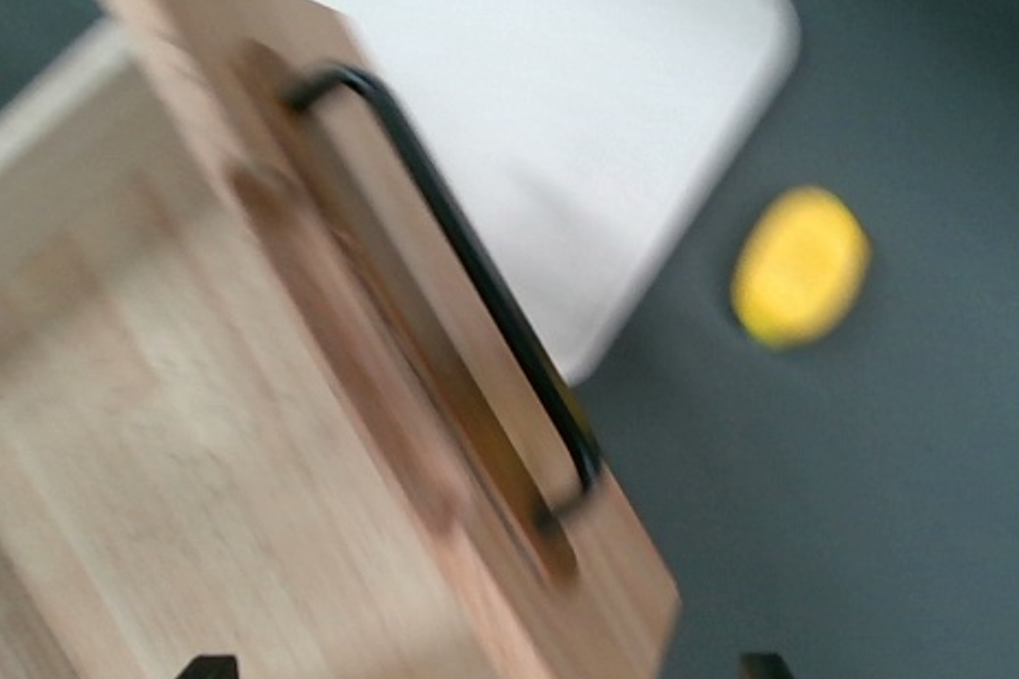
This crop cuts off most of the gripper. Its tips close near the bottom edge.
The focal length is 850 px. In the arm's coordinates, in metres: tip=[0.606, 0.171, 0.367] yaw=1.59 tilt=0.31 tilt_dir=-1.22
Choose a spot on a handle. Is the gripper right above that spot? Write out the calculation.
Handle: at (555, 395)
Spot straight below the gripper: (601, 482)
Error right in the image ≈ -0.013 m
Error up in the image ≈ 0.026 m
Image right, in the arm's axes = (cos(yaw), sin(yaw)) = (cos(1.59), sin(1.59)) = (-0.019, 1.000)
Image up, in the arm's axes = (-sin(yaw), cos(yaw)) = (-1.000, -0.019)
Move = error right × image right + error up × image up = -0.013 × (-0.019, 1.000) + 0.026 × (-1.000, -0.019) = (-0.026, -0.013) m
Goal = tip + move = (0.606, 0.171) + (-0.026, -0.013) = (0.580, 0.158) m
Distance to move = √((-0.026)² + (-0.013)²) = 0.029 m
Lined up (within 0.02 m)? 0.029 ≥ 0.02, so no
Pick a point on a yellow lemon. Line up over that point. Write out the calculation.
Yellow lemon: at (803, 259)
Spot straight below the gripper: (601, 482)
Error right in the image ≈ 0.058 m
Error up in the image ≈ 0.045 m
Image right, in the arm's axes = (cos(yaw), sin(yaw)) = (cos(1.59), sin(1.59)) = (-0.019, 1.000)
Image up, in the arm's axes = (-sin(yaw), cos(yaw)) = (-1.000, -0.019)
Move = error right × image right + error up × image up = 0.058 × (-0.019, 1.000) + 0.045 × (-1.000, -0.019) = (-0.046, 0.057) m
Goal = tip + move = (0.606, 0.171) + (-0.046, 0.057) = (0.560, 0.228) m
Distance to move = √((-0.046)² + 0.057²) = 0.073 m
Lined up to begin with (within 0.02 m)? 0.073 ≥ 0.02, so no
